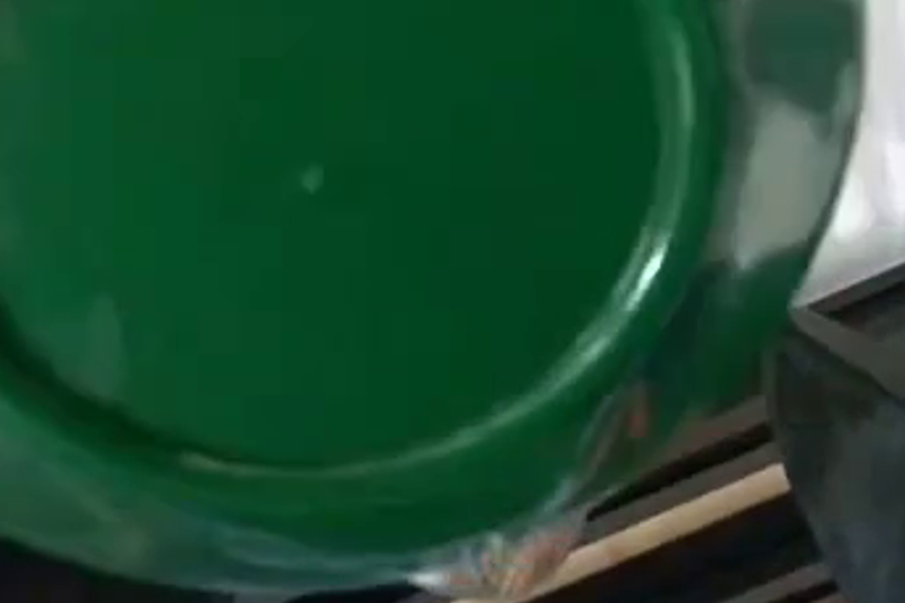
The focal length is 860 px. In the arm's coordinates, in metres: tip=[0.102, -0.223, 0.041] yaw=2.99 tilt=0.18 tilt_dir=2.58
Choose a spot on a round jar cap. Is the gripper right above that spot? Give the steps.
Round jar cap: pixel (269, 169)
Spot straight below the gripper: (462, 185)
Error right in the image ≈ -0.029 m
Error up in the image ≈ 0.042 m
Image right, in the arm's axes = (cos(yaw), sin(yaw)) = (cos(2.99), sin(2.99)) = (-0.989, 0.151)
Image up, in the arm's axes = (-sin(yaw), cos(yaw)) = (-0.151, -0.989)
Move = error right × image right + error up × image up = -0.029 × (-0.989, 0.151) + 0.042 × (-0.151, -0.989) = (0.022, -0.046) m
Target = tip + move = (0.102, -0.223) + (0.022, -0.046) = (0.124, -0.269) m
Distance to move = √(0.022² + (-0.046)²) = 0.051 m
Lined up (within 0.02 m)? 0.051 ≥ 0.02, so no
